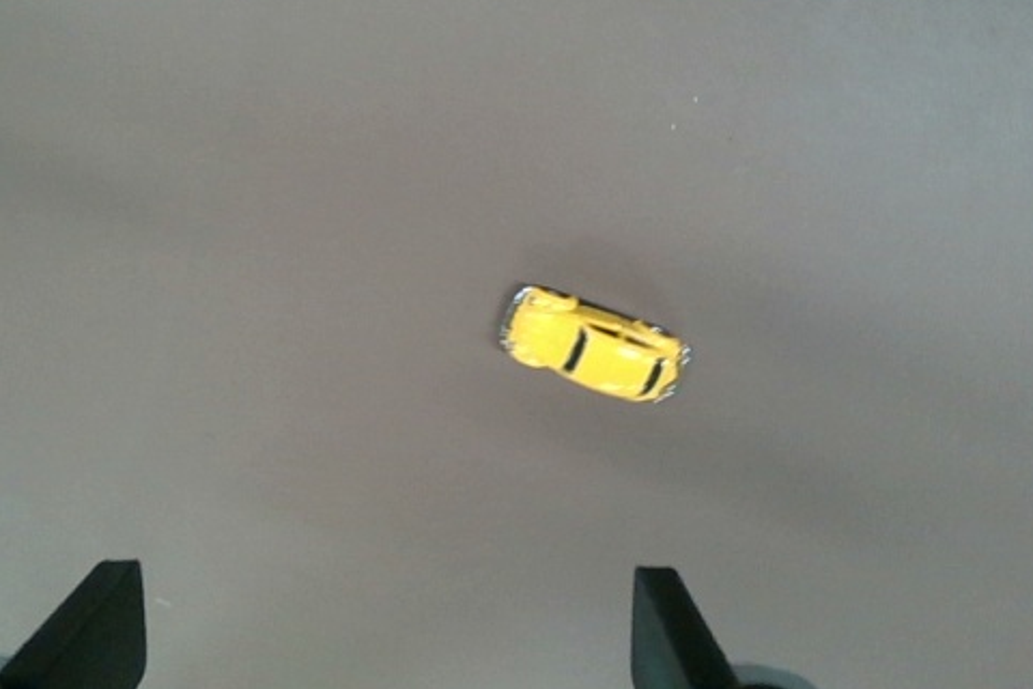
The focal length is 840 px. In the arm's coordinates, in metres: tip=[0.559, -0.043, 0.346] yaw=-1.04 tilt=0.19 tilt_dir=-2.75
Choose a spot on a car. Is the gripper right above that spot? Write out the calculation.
Car: at (614, 354)
Going straight down, the gripper lands at: (441, 205)
Gap right in the image ~ 0.101 m
Gap up in the image ~ -0.081 m
Image right, in the arm's axes = (cos(yaw), sin(yaw)) = (cos(-1.04), sin(-1.04)) = (0.506, -0.862)
Image up, in the arm's axes = (-sin(yaw), cos(yaw)) = (0.862, 0.506)
Move = gap right * image right + gap up * image up = 0.101 * (0.506, -0.862) + (-0.081) * (0.862, 0.506) = (-0.019, -0.128) m
New position = tip + move = (0.559, -0.043) + (-0.019, -0.128) = (0.540, -0.171) m
Length of the move = sqrt((-0.019)**2 + (-0.128)**2) = 0.129 m
Lined up (within 0.02 m)? 0.129 >= 0.02, so no
